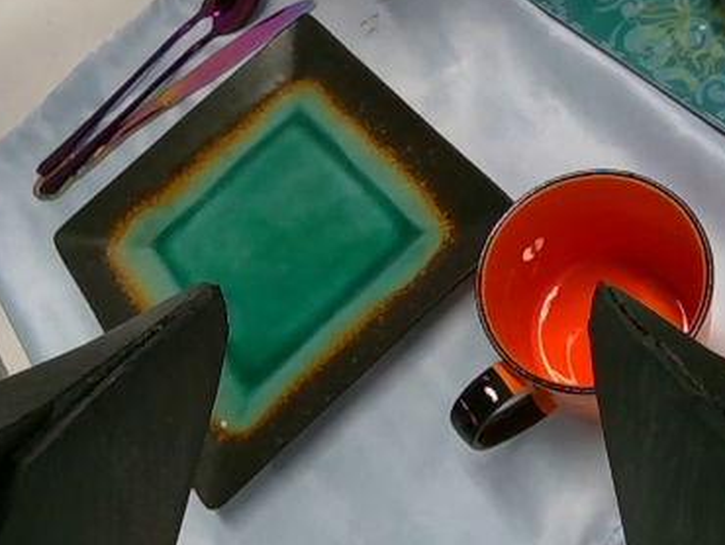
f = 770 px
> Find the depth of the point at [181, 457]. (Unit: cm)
From where the picture was taken, the point at [181, 457] is about 12.8 cm away.
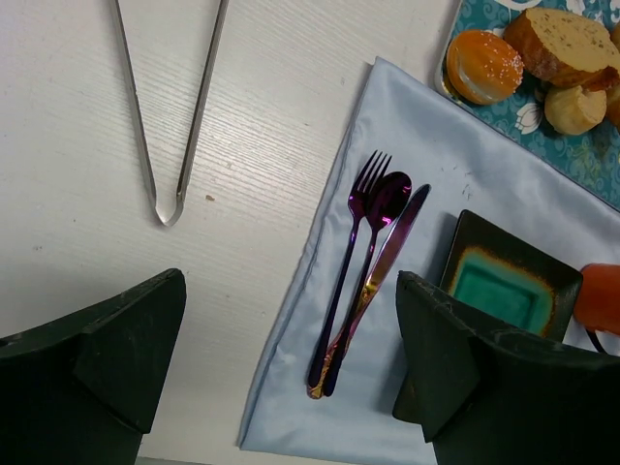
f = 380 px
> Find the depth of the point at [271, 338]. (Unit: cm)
From where the picture was taken, the point at [271, 338] is about 31.7 cm away.
